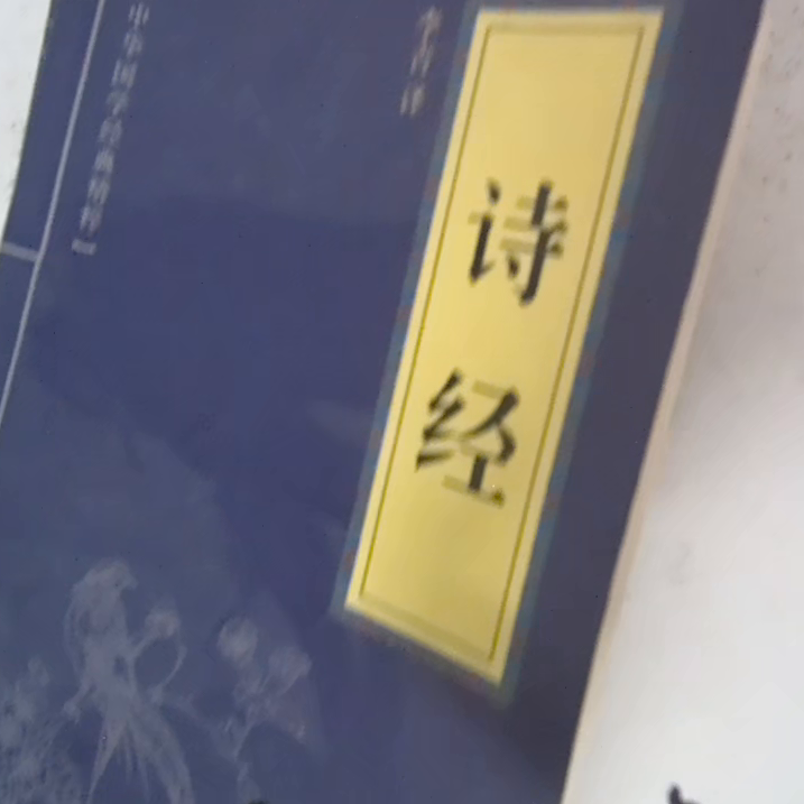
Picture this frame reflected across its vertical center line. On which side of the book at [356, 237], left or right, does the flatter yellow paper-looking label at [557, 68] land?
=> left
If a level laser beam moves downward across the image from its top, which of the book at [356, 237] or the flatter yellow paper-looking label at [557, 68] does it cross first?
=> the flatter yellow paper-looking label
In the camera image, which way does the gripper travel when it goes straight from the flatter yellow paper-looking label at [557, 68] over to the book at [356, 237]: right or left?
=> left
